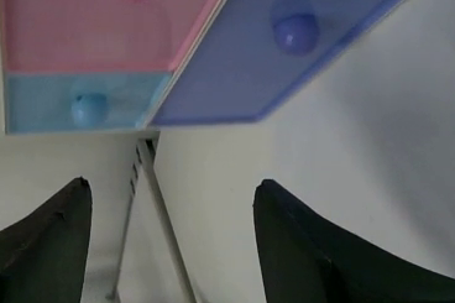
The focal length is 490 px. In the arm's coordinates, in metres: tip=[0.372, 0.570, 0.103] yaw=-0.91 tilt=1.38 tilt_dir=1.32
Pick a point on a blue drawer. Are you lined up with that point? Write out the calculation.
Blue drawer: pixel (42, 102)
Spot straight below the gripper: (448, 176)
Offset right in the image ≈ -0.098 m
Offset up in the image ≈ 0.032 m
Image right, in the arm's axes = (cos(yaw), sin(yaw)) = (cos(-0.91), sin(-0.91)) = (0.614, -0.790)
Image up, in the arm's axes = (-sin(yaw), cos(yaw)) = (0.790, 0.614)
Move = offset right * image right + offset up * image up = -0.098 * (0.614, -0.790) + 0.032 * (0.790, 0.614) = (-0.035, 0.097) m
New position = tip + move = (0.372, 0.570) + (-0.035, 0.097) = (0.337, 0.667) m
Length of the move = sqrt((-0.035)^2 + 0.097^2) = 0.103 m
Lined up (within 0.02 m)? 0.103 >= 0.02, so no
